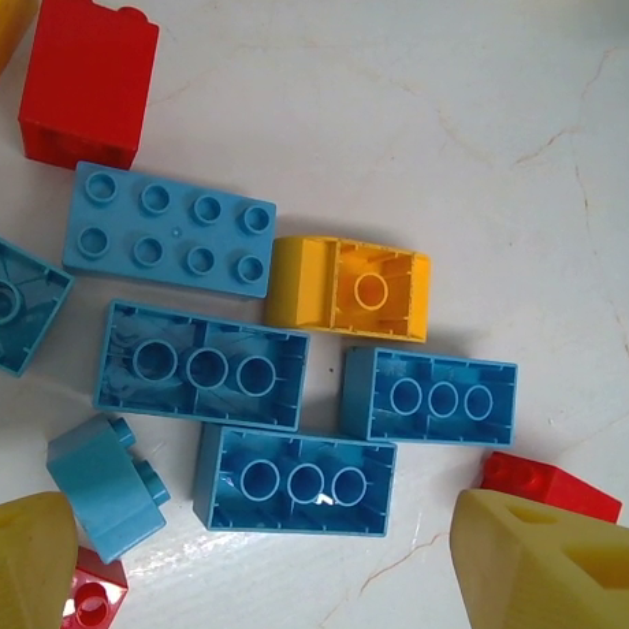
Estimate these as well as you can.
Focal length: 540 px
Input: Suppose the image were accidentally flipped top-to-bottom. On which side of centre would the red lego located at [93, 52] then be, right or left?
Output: left
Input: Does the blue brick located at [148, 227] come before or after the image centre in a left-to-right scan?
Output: before
